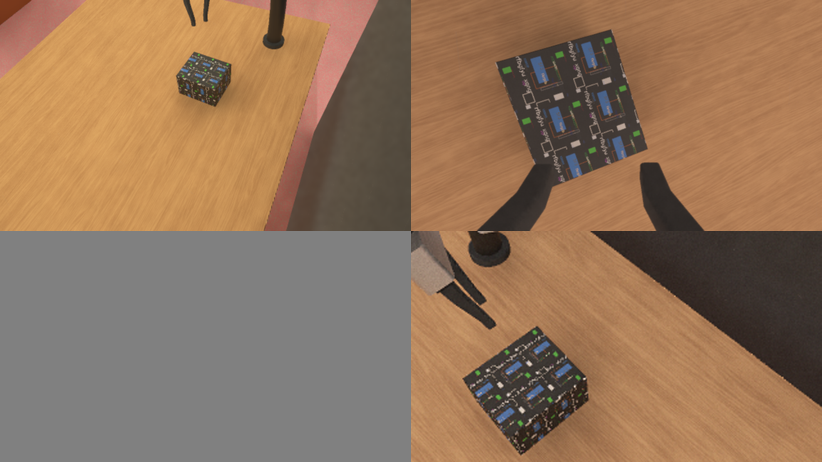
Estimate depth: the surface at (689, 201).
Along the camera's viewing axis, the surface at (689, 201) is 18.8 in out.
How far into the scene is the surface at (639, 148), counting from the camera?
The surface at (639, 148) is at a depth of 13.2 in.
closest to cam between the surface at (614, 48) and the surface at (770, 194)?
Of the surface at (614, 48) and the surface at (770, 194), nearest the camera position is the surface at (614, 48).
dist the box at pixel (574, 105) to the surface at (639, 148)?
Measured in 3D, the distance from the box at pixel (574, 105) to the surface at (639, 148) is 3.9 in.
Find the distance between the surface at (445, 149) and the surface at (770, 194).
The surface at (445, 149) and the surface at (770, 194) sit about 22.7 in from each other.
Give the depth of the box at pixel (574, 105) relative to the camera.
The depth of the box at pixel (574, 105) is 12.2 in.
